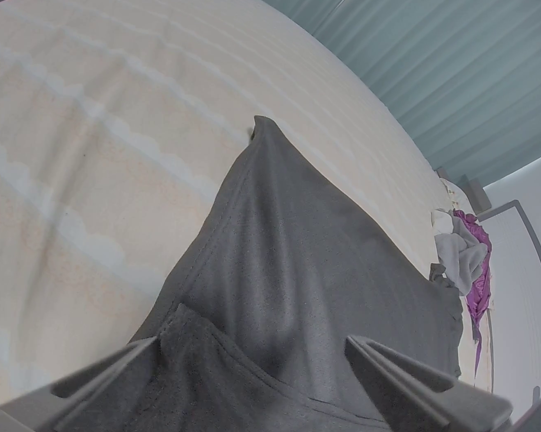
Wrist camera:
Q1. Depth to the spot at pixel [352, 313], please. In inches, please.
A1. Approx. 6.9 in.

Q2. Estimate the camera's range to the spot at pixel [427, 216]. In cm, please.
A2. Approx. 51.8 cm.

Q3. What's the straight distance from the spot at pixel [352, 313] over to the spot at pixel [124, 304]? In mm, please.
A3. Approx. 180 mm.

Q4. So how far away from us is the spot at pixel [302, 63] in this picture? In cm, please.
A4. Approx. 47.0 cm.

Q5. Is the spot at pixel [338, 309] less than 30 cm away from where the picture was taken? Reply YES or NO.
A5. YES.

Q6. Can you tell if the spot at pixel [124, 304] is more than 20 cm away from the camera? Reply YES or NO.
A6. NO.

